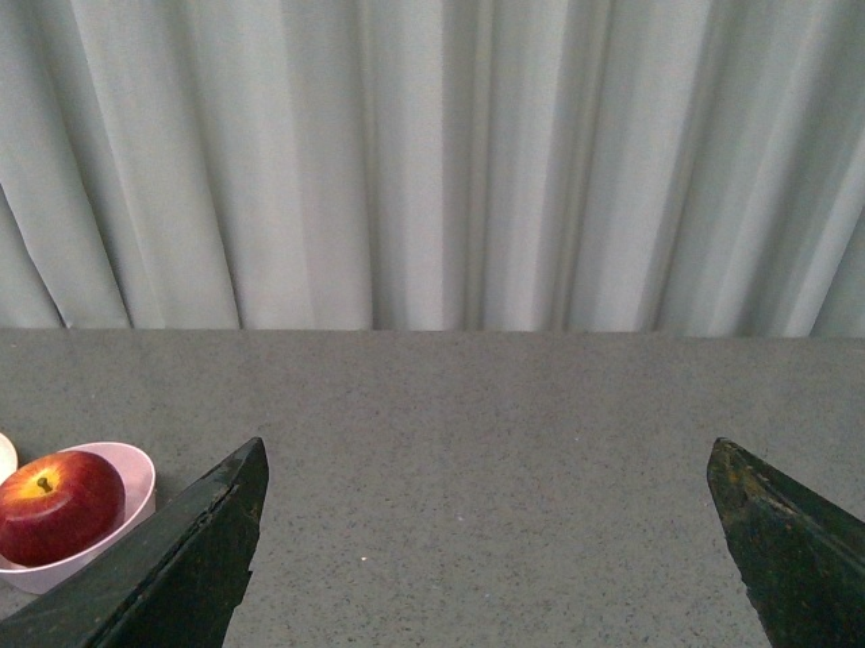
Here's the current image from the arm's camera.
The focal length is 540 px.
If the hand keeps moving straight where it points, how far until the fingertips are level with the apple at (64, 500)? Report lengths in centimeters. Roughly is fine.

around 18 cm

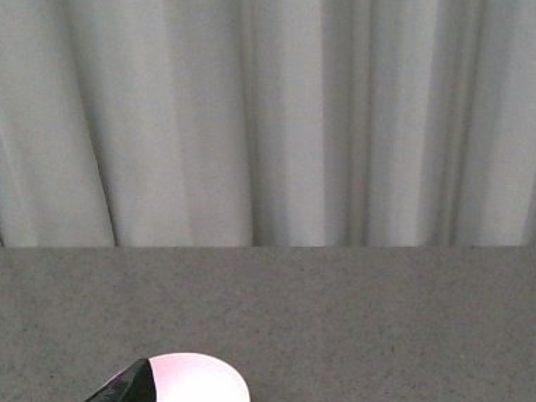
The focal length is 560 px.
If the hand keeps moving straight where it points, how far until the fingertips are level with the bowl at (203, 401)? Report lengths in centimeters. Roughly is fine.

around 26 cm

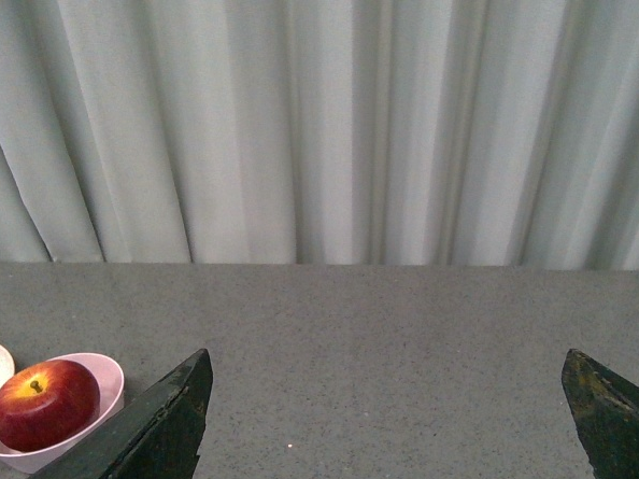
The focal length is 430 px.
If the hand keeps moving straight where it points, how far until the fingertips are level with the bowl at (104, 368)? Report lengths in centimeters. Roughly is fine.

around 25 cm

